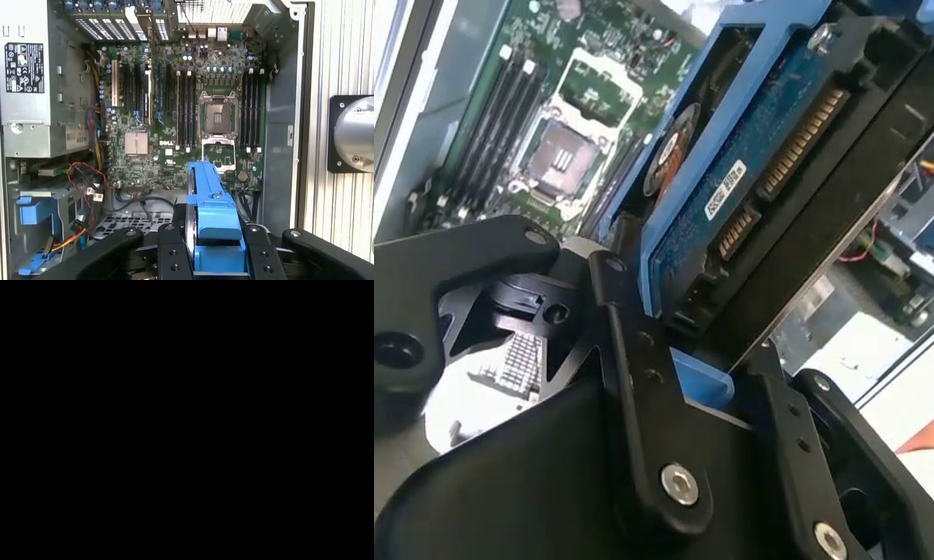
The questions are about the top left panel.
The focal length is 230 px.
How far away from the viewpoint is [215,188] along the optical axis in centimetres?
13.9

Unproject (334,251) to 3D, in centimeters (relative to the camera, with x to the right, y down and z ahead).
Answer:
(6.1, 4.4, 9.4)

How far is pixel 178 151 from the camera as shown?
457 mm

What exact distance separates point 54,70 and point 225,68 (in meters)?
0.29

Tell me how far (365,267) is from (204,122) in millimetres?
380

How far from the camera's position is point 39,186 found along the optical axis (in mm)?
346

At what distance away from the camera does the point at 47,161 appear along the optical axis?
0.38 metres

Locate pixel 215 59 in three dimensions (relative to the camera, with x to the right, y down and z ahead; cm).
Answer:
(5.6, -16.0, 44.3)

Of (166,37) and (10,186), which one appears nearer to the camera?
(10,186)

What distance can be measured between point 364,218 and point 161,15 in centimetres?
56.5

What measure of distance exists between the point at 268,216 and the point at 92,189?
0.33m

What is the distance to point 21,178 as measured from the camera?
33.8 centimetres

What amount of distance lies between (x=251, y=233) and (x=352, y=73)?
51.3cm

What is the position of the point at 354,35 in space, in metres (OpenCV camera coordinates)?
(0.337, -0.217, 0.459)

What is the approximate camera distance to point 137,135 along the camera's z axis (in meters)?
0.45

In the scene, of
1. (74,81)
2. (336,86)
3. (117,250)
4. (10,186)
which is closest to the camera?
(117,250)

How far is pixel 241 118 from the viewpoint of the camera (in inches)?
17.78

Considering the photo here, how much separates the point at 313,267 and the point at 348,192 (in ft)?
1.61

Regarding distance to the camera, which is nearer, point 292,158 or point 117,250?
point 117,250

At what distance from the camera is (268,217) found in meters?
0.43

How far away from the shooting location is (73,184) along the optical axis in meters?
0.38

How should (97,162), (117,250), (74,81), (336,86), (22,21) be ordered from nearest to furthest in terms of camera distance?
(117,250) → (22,21) → (74,81) → (97,162) → (336,86)

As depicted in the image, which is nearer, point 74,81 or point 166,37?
point 74,81
